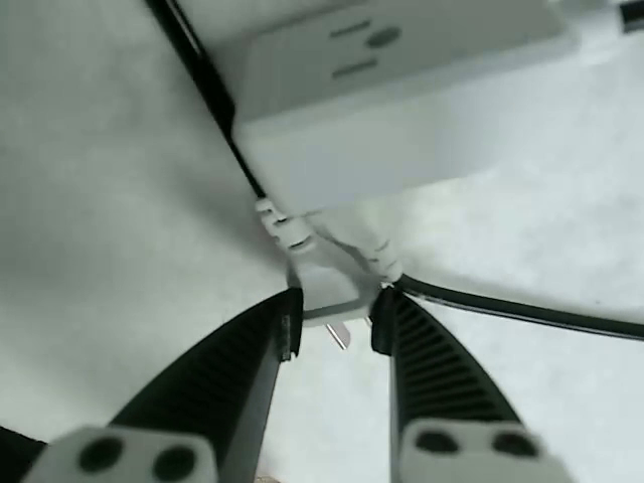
### Is the spot at pixel (121, 375) farther from the camera than the spot at pixel (152, 112), or is it the other way around?
spot at pixel (121, 375)

